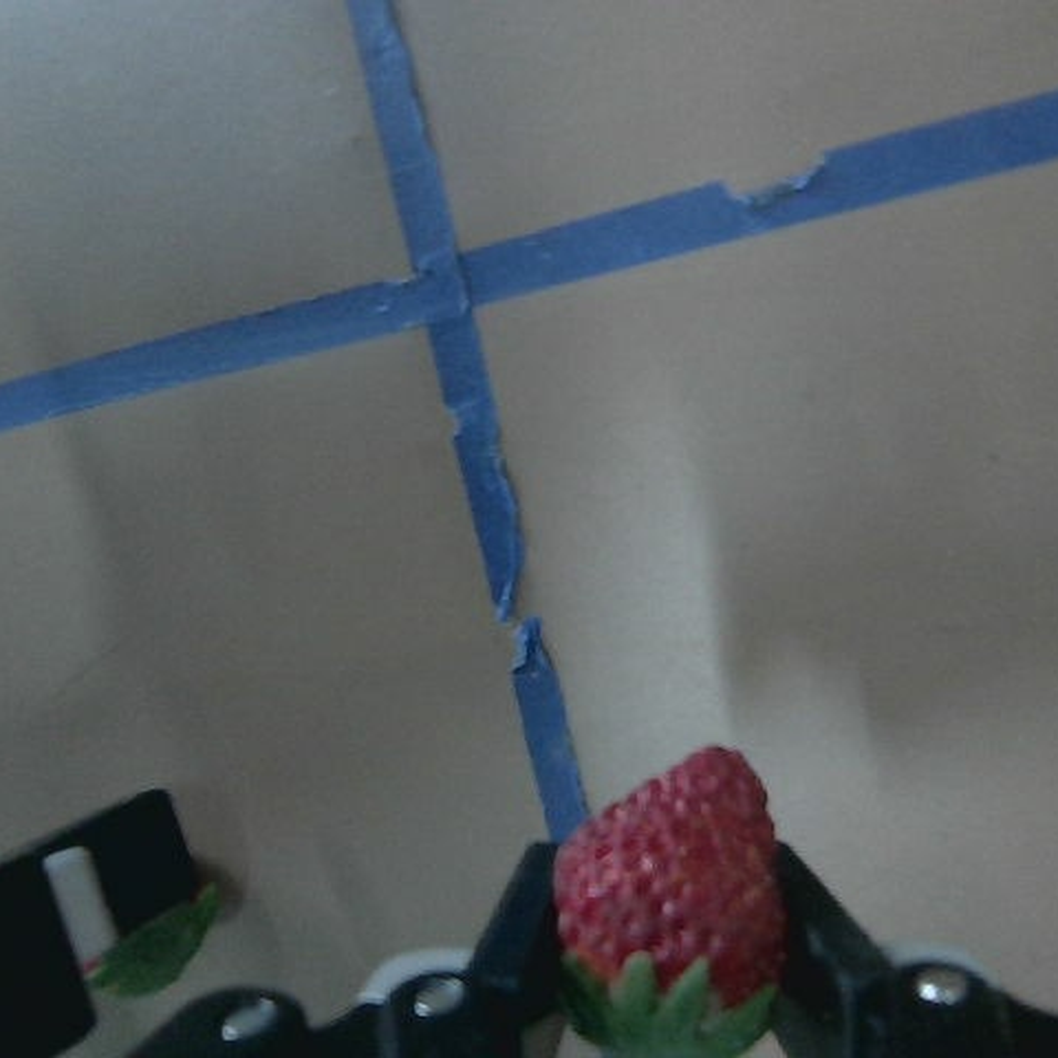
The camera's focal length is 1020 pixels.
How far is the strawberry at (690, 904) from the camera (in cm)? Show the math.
Actual size ≈ 2.9 cm
Edges: (559, 918), (778, 896)
Apparent size = √((778 − 559)² + (918 − 896)²) = 220 px
Depth = focal length × actual size / apparent size = 1020 × 2.9 / 220 = 13.4 cm
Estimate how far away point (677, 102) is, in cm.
16.9
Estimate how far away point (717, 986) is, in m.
0.129
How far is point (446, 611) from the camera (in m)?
0.202
